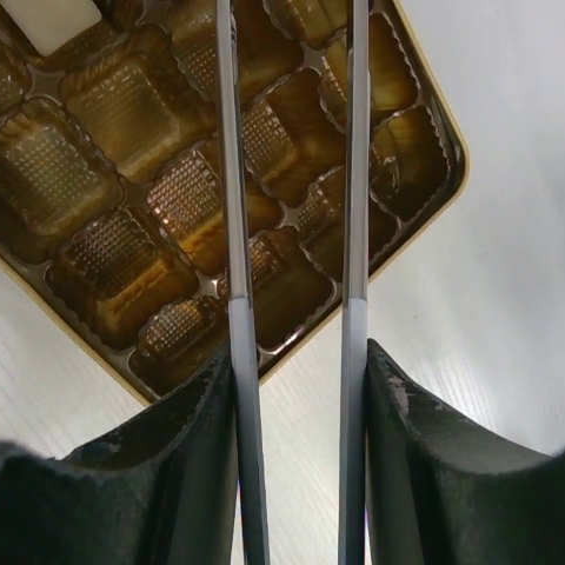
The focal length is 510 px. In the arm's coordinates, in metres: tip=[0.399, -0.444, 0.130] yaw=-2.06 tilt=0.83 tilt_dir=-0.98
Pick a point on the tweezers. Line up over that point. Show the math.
Tweezers: pixel (353, 426)
Going straight down, the gripper lands at: (228, 305)
Gap right in the picture ≈ -0.006 m (measured parallel to the ground, though from here the point appears right of the landing spot)
Gap up in the picture ≈ -0.008 m
Picture right, in the arm's axes = (cos(yaw), sin(yaw)) = (cos(-2.06), sin(-2.06)) = (-0.470, -0.883)
Picture up, in the arm's axes = (-sin(yaw), cos(yaw)) = (0.883, -0.470)
Move = gap right × picture right + gap up × picture up = -0.006 × (-0.470, -0.883) + (-0.008) × (0.883, -0.470) = (-0.004, 0.009) m
New position = tip + move = (0.399, -0.444) + (-0.004, 0.009) = (0.395, -0.435) m
Distance to move = √((-0.004)² + 0.009²) = 0.010 m
Already lined up (within 0.02 m)? 0.010 < 0.02, so yes
